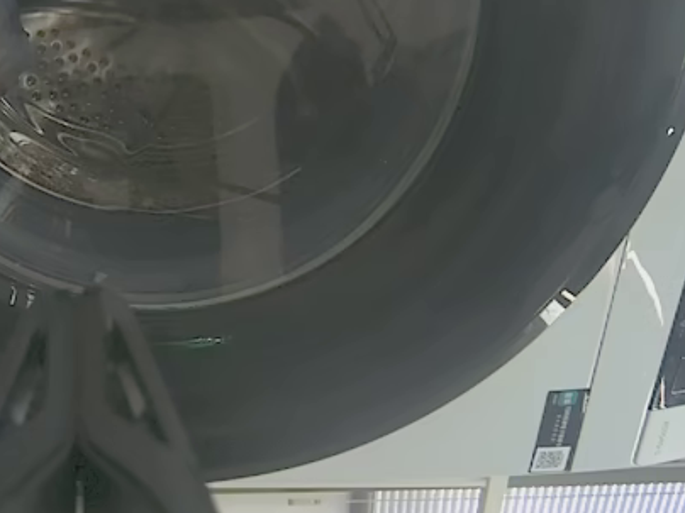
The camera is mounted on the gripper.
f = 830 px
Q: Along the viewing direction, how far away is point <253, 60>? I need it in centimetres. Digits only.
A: 39.6
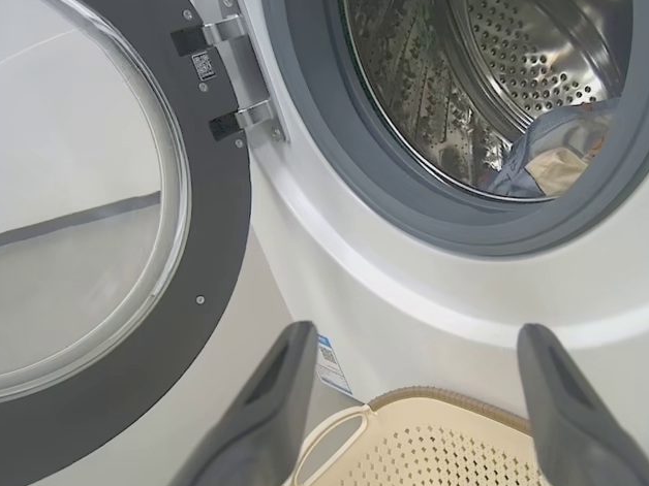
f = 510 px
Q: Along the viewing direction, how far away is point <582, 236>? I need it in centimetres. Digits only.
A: 33.7
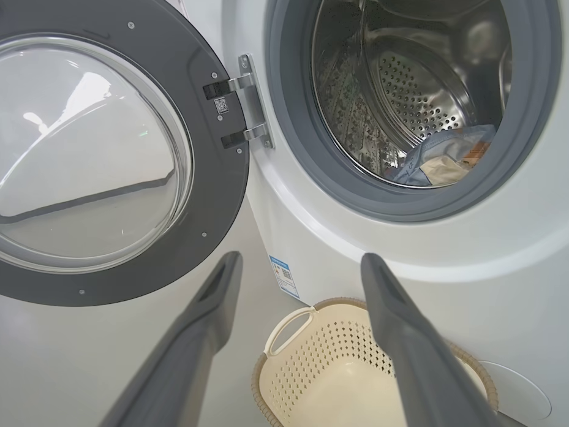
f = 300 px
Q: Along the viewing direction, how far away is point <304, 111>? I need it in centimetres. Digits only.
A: 48.6
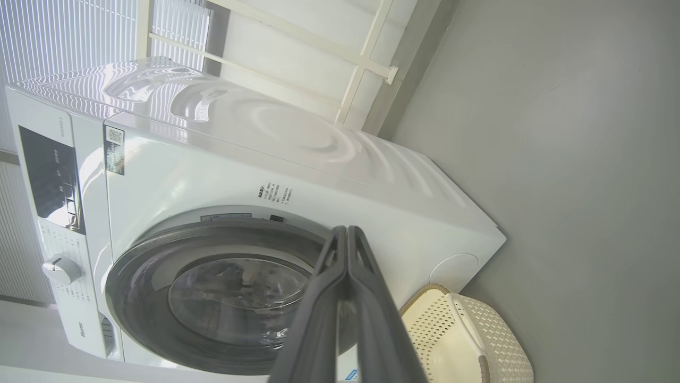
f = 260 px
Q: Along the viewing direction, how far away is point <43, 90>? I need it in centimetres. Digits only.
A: 32.4
